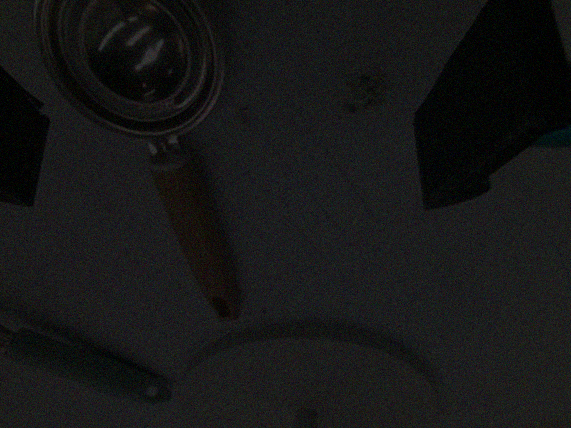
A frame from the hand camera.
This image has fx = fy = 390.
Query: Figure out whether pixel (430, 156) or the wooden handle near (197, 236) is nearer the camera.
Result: Going with pixel (430, 156).
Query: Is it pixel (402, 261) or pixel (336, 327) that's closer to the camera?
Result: The closer one is pixel (402, 261).
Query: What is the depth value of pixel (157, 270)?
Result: Somewhere near 24.3 cm.
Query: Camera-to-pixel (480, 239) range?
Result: That's 21.9 cm.
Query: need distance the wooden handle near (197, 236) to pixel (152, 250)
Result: Best guess: 4.9 cm.
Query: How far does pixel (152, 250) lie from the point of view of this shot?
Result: It's roughly 23.3 cm from the lens.
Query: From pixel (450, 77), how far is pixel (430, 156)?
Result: It comes to 1.7 cm.
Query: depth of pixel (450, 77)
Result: Around 7.9 cm.
